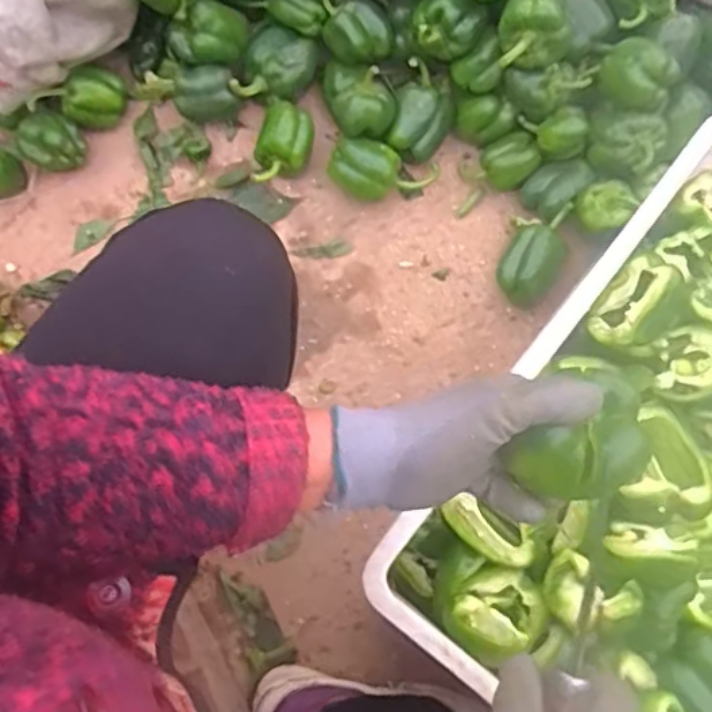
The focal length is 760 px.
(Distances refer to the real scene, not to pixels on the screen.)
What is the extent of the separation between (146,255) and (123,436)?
13.4 centimetres

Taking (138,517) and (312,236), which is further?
(312,236)

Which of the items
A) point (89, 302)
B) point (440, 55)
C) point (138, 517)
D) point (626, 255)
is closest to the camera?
point (138, 517)

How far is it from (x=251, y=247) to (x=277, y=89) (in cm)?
54.8

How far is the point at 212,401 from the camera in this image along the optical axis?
407 mm

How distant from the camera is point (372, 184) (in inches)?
35.70

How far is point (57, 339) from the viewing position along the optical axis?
0.458 meters

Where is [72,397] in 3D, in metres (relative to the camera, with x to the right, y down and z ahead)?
(-0.140, 0.020, 0.376)

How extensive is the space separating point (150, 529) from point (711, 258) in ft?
1.748

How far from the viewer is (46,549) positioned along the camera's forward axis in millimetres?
368

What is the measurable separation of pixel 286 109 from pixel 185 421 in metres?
0.598

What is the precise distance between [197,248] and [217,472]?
14.3 cm

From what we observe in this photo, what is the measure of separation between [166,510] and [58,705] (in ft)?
0.471

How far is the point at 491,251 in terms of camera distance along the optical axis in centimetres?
92.6

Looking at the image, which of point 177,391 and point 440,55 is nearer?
point 177,391

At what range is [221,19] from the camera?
34.99 inches

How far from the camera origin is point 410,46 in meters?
0.925

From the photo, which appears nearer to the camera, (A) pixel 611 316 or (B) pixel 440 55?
(A) pixel 611 316

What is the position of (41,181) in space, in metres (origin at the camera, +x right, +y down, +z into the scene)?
(-0.390, -0.216, 0.944)

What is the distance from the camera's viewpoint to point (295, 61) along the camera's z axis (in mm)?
918

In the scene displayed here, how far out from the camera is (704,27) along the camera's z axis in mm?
870

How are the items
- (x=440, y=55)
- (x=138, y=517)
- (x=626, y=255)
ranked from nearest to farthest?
(x=138, y=517), (x=626, y=255), (x=440, y=55)

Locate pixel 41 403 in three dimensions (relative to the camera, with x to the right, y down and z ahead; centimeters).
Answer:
(-15.1, 2.3, 36.6)
